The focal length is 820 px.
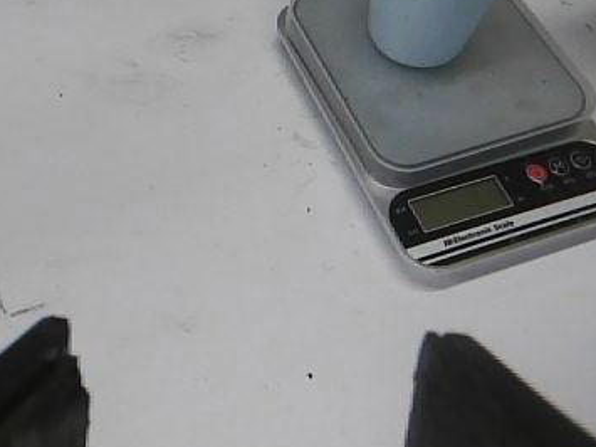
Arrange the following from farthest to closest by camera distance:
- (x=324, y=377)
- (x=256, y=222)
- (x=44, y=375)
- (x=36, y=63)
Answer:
(x=36, y=63), (x=256, y=222), (x=324, y=377), (x=44, y=375)

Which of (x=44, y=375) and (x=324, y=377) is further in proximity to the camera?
(x=324, y=377)

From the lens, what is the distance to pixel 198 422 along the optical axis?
0.385 metres

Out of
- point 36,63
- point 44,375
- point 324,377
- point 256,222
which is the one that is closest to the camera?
point 44,375

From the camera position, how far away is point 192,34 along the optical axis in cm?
51.9

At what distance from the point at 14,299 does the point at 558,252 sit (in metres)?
0.287

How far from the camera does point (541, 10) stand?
56.3 centimetres

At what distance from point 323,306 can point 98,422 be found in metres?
0.124

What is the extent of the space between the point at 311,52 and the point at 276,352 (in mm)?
174

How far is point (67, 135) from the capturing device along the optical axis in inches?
18.35

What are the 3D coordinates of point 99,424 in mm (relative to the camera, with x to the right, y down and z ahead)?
(-91, 92, 379)

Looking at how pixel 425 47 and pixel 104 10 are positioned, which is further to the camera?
pixel 104 10

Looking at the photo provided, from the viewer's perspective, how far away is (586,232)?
46.1 centimetres

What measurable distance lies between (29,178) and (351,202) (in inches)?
7.03

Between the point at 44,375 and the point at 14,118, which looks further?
the point at 14,118

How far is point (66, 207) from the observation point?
1.443ft

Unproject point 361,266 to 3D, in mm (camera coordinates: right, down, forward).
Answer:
(34, 23, 439)

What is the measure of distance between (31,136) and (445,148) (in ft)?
0.761

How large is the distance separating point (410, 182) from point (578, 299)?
107mm

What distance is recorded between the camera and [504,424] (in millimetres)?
94

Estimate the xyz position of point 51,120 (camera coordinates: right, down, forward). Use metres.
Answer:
(-0.143, -0.060, 0.471)

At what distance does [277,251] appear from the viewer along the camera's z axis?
1.440 ft

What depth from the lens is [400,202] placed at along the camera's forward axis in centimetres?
43.7
